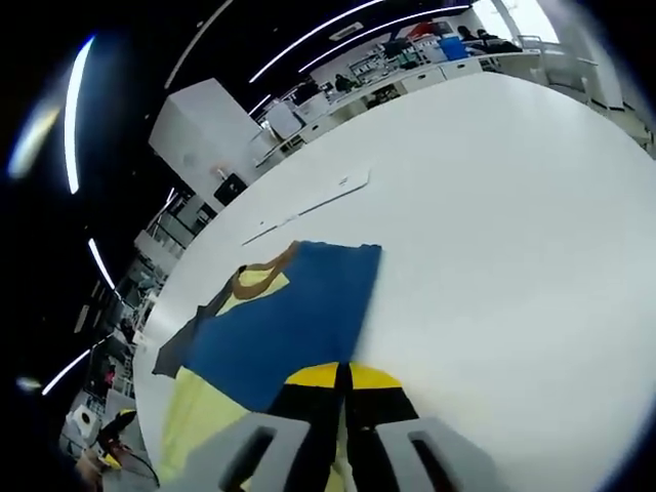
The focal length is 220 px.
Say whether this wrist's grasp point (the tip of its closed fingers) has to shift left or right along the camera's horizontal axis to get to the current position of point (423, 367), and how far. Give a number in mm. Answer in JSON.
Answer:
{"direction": "right", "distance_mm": 35}

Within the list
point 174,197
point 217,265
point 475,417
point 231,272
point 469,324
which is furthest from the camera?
point 174,197

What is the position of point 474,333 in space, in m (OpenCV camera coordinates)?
(0.073, 0.039, 0.096)

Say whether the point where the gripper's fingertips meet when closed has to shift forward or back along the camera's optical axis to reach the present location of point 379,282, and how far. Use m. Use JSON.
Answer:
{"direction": "forward", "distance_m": 0.031}

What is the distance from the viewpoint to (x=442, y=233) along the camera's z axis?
5.97 inches

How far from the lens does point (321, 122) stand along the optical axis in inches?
70.87

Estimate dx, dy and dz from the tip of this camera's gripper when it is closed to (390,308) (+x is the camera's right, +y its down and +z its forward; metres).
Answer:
(0.022, -0.024, 0.012)

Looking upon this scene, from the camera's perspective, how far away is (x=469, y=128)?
220mm

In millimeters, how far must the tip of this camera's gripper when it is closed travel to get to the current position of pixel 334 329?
22

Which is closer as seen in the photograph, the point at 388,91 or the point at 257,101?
the point at 388,91

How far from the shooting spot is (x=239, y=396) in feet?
0.490

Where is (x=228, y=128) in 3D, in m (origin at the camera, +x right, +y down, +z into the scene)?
(-1.495, -1.780, 2.214)

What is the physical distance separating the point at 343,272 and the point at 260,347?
0.101 metres

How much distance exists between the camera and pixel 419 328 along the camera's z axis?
0.118m

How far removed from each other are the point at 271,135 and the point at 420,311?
2656mm

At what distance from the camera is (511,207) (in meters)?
0.122

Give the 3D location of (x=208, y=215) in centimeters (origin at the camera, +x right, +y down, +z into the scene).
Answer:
(-217.4, -75.7, 306.2)

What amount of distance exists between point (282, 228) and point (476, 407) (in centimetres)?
34.6

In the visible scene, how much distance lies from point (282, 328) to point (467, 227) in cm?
17.0

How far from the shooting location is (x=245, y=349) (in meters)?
0.185

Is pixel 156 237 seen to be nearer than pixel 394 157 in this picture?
No

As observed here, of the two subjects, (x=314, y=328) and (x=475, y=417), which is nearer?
(x=475, y=417)

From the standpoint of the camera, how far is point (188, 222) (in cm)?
431.5

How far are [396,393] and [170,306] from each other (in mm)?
861

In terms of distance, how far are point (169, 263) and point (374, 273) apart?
5975 mm

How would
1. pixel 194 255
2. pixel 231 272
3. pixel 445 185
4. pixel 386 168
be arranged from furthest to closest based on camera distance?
pixel 194 255
pixel 231 272
pixel 386 168
pixel 445 185

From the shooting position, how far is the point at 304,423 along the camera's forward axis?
0.056 m
